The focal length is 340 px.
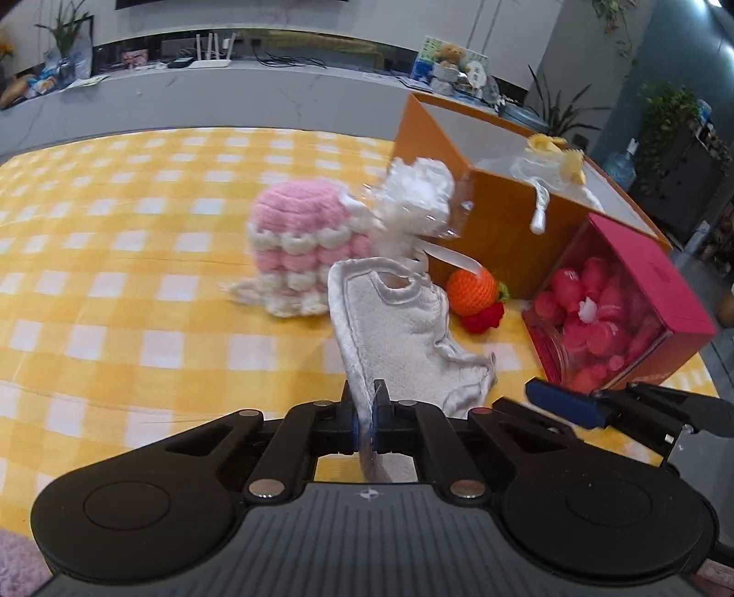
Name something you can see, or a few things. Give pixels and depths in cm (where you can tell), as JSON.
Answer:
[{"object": "clear window", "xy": [611, 312]}, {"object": "orange crochet fruit toy", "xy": [472, 287], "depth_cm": 24.2}, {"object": "cream terry bib", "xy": [403, 321], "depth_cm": 20.3}, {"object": "yellow checked tablecloth", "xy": [138, 284], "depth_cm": 21.8}, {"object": "open orange box", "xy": [495, 229], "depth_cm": 24.2}]

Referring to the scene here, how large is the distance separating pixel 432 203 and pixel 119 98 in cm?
181.0

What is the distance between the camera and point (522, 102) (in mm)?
1688

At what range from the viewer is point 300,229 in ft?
0.643

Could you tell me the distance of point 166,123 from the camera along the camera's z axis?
1279 millimetres

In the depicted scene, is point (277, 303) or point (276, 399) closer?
point (276, 399)

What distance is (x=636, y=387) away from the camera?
0.152m

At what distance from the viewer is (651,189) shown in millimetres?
1862

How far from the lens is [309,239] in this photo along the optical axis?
20.1cm

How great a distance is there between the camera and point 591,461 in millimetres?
57

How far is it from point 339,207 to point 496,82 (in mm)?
2013

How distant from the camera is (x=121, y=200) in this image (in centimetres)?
27.7

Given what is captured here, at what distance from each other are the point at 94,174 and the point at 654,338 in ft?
1.880

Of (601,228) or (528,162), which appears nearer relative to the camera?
(601,228)

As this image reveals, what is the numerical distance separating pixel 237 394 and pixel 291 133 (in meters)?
0.407

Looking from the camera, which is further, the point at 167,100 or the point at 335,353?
the point at 167,100

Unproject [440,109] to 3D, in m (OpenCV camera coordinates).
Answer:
(0.084, -0.232, 0.351)

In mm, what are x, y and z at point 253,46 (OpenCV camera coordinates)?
(-591, -1320, 1291)
